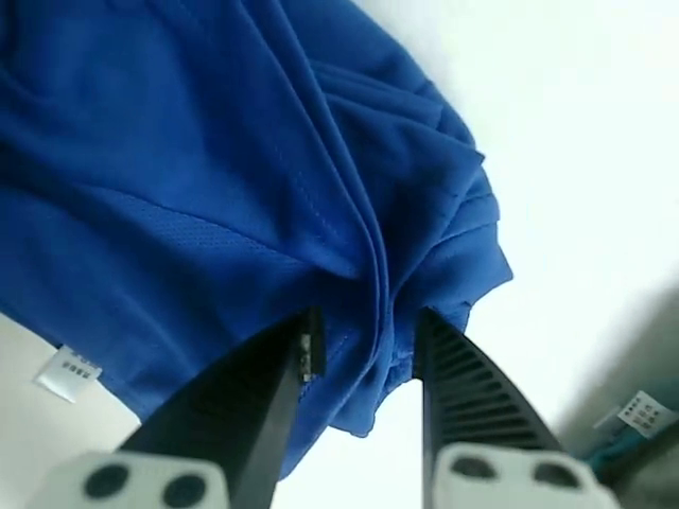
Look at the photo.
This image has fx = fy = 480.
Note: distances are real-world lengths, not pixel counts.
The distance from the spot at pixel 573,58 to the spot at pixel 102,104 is 5.1 inches.
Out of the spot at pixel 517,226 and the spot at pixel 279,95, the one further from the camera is the spot at pixel 517,226.
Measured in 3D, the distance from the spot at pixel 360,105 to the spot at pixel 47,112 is 3.1 inches.
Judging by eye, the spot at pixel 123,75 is 4.7 inches from the camera.
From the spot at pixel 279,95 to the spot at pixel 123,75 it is 1.6 inches.
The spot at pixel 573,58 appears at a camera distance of 5.5 inches.
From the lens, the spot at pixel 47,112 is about 4.7 inches away.
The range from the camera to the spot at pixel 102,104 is 4.8 inches.
